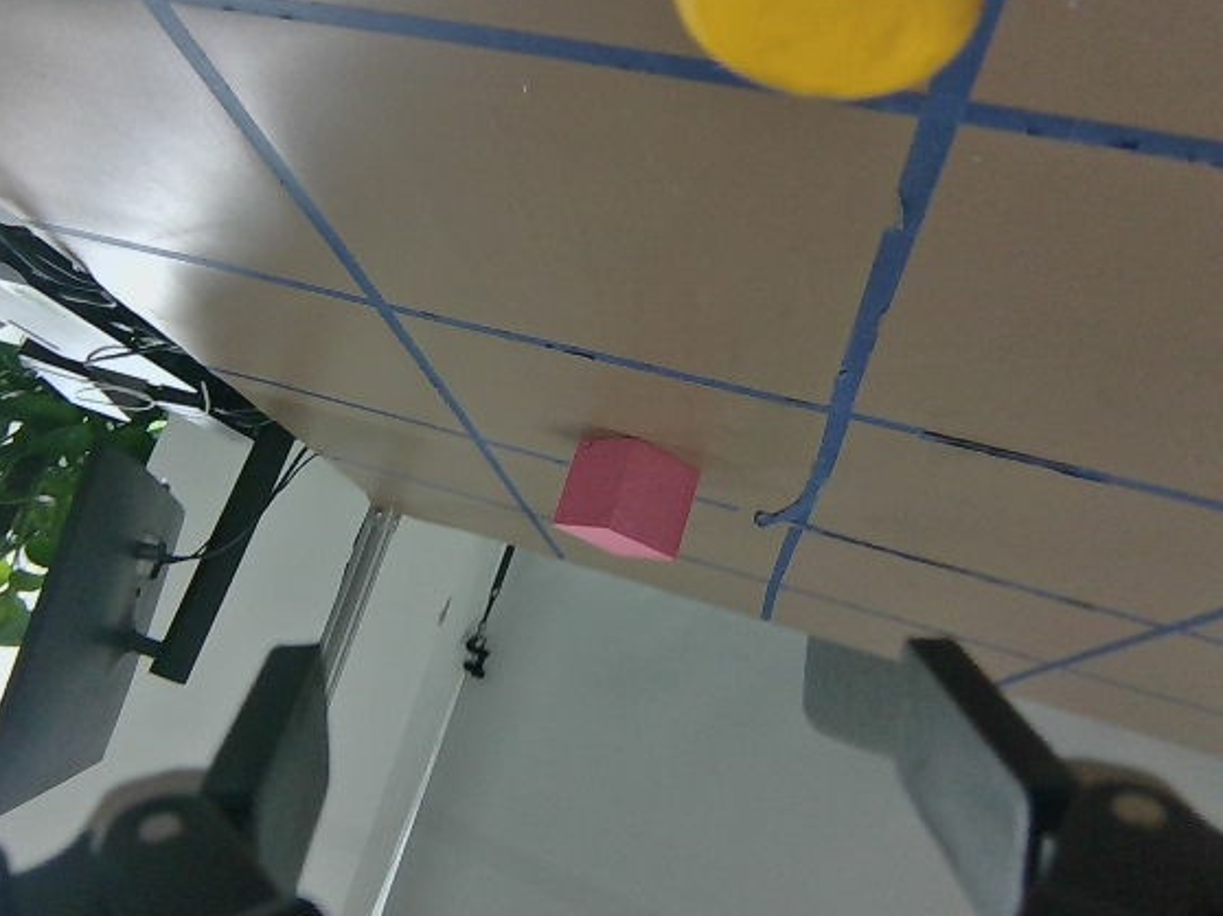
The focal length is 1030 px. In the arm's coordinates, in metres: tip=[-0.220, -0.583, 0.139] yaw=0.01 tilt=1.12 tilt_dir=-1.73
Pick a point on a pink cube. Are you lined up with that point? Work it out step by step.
Pink cube: pixel (625, 500)
Spot straight below the gripper: (806, 25)
Gap right in the picture ≈ -0.005 m
Gap up in the picture ≈ -0.436 m
Picture right, in the arm's axes = (cos(yaw), sin(yaw)) = (cos(0.01), sin(0.01)) = (1.000, 0.010)
Picture up, in the arm's axes = (-sin(yaw), cos(yaw)) = (-0.010, 1.000)
Move = gap right × picture right + gap up × picture up = -0.005 × (1.000, 0.010) + (-0.436) × (-0.010, 1.000) = (-0.001, -0.436) m
Target = tip + move = (-0.220, -0.583) + (-0.001, -0.436) = (-0.221, -1.019) m
Length of the move = √((-0.001)² + (-0.436)²) = 0.436 m
Lined up (within 0.02 m)? 0.436 ≥ 0.02, so no
